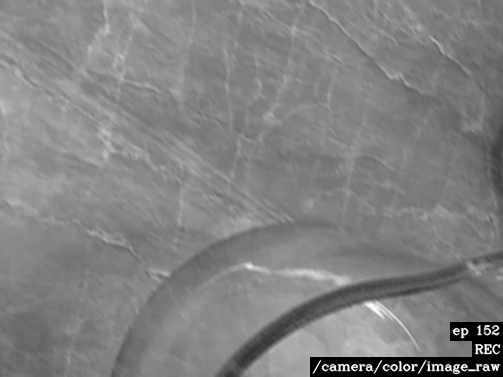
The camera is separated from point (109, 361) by 17.5 cm.
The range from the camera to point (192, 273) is 18.9 cm.
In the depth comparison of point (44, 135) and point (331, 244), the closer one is point (44, 135).
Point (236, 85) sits 20.3 cm from the camera.
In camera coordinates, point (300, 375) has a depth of 20.6 cm.
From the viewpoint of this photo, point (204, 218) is 19.4 cm away.
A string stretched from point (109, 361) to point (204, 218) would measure 5.5 cm.
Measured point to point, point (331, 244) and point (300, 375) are 4.7 cm apart.
